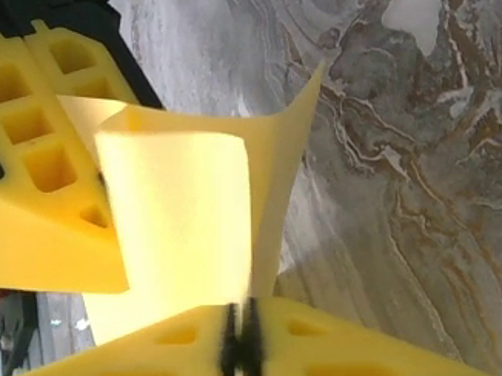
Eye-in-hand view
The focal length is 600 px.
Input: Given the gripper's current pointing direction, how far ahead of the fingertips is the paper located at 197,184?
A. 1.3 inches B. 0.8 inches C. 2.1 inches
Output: B
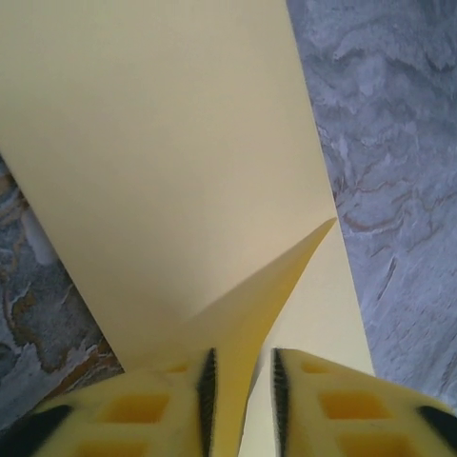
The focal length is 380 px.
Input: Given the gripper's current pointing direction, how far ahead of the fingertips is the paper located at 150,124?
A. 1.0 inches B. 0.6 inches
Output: A
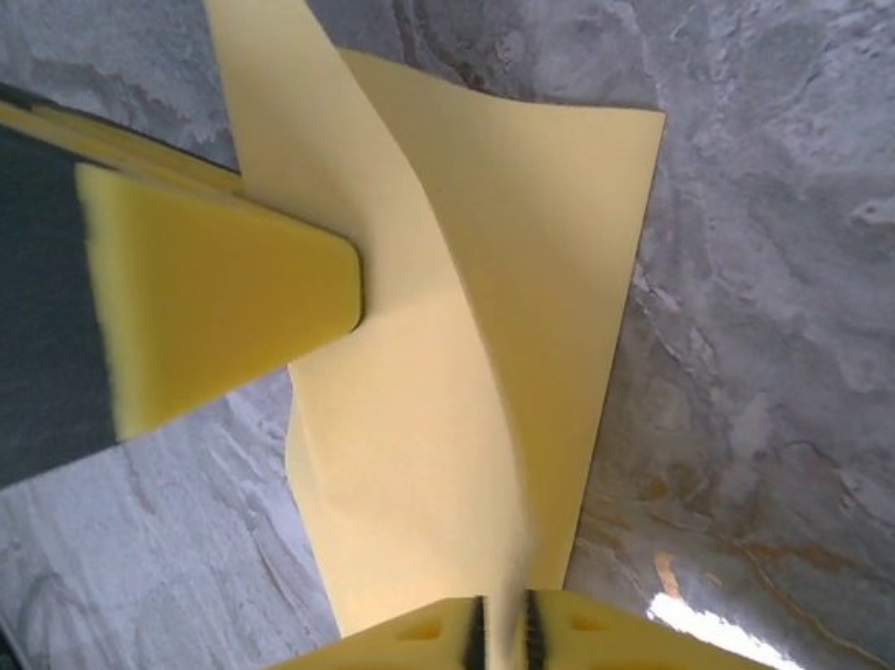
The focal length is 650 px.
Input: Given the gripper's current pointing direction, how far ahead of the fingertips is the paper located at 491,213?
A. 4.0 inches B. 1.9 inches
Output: B
